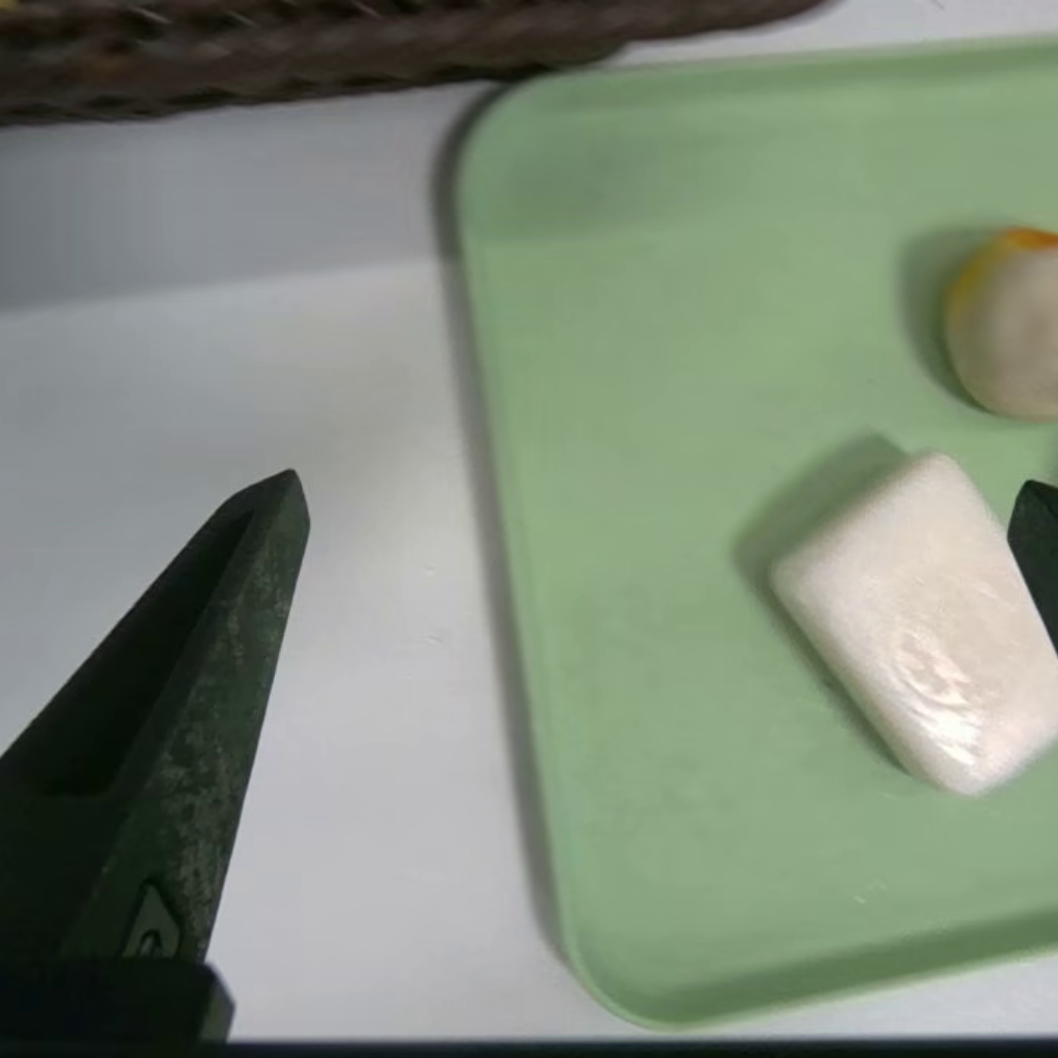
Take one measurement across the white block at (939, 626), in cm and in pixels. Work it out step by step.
True size ≈ 8.7 cm
Edge pixels: (851, 507), (1036, 757)
Size in the image = √((1036 − 851)² + (757 − 507)²) = 311 px
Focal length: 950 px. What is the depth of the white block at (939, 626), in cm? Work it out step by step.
Distance = focal length × true size ÷ size in the image = 950 × 8.7 ÷ 311 = 26.6 cm
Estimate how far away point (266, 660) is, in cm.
10.8
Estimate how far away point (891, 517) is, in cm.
25.6
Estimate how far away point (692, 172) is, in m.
0.278
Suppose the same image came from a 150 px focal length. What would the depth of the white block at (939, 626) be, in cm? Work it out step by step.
Distance = focal length × true size ÷ size in the image = 150 × 8.7 ÷ 311 = 4.2 cm
